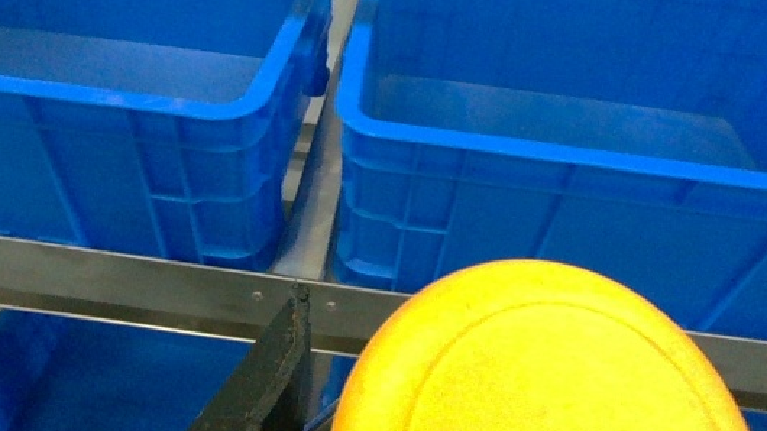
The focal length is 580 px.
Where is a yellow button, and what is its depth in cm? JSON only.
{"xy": [526, 389], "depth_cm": 6.4}
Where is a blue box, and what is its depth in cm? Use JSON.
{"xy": [112, 68], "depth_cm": 62.8}
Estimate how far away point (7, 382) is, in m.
0.823
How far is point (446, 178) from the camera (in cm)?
35.0
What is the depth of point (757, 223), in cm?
34.8
